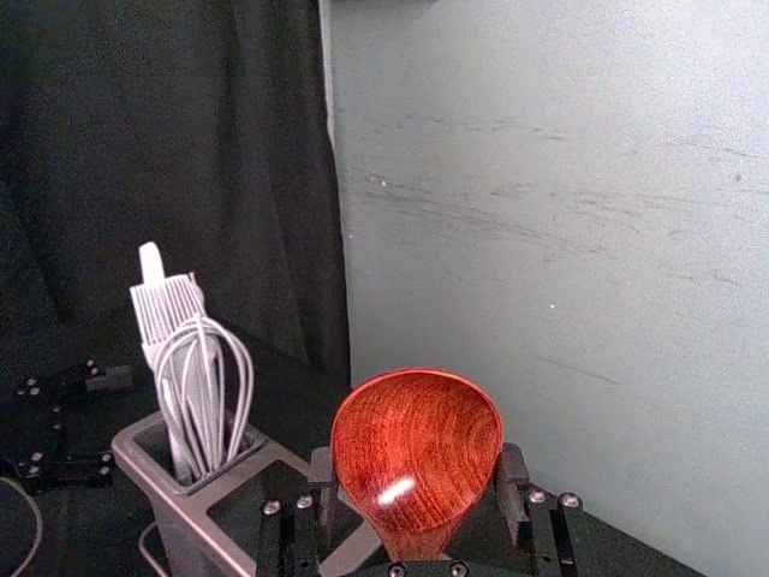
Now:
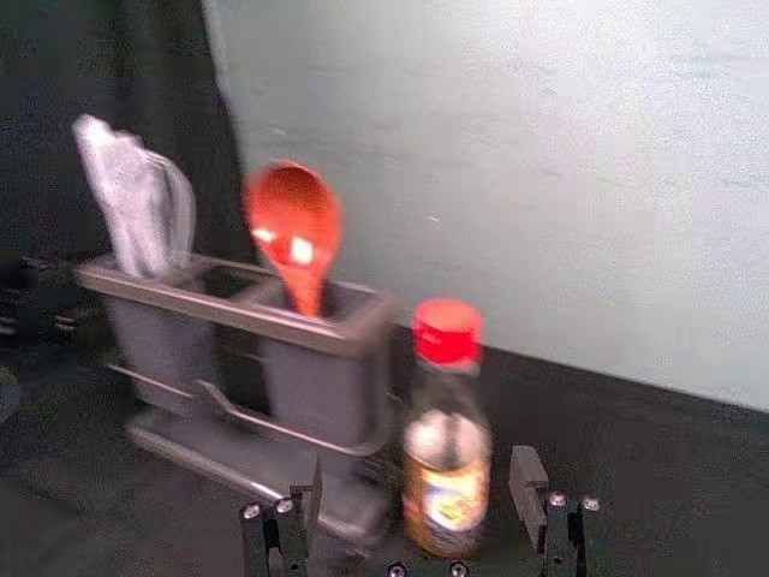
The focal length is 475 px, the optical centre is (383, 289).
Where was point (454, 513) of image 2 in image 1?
out of view
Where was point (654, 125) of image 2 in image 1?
out of view
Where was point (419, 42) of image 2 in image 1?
[561, 101]
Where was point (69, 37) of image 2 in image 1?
[179, 82]
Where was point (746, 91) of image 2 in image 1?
out of view
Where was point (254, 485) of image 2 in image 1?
out of view
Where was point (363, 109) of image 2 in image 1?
[481, 171]
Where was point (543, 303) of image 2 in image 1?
[687, 430]
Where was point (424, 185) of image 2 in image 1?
[546, 266]
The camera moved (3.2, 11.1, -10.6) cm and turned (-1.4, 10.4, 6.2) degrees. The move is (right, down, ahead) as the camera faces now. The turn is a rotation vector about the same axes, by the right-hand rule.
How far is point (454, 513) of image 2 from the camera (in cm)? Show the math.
Same point in image 1: out of view, so can't triangulate
Depth by eye ≈ 27.2 cm
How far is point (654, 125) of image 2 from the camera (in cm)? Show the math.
Same point in image 1: out of view, so can't triangulate
Depth by eye ≈ 62.1 cm
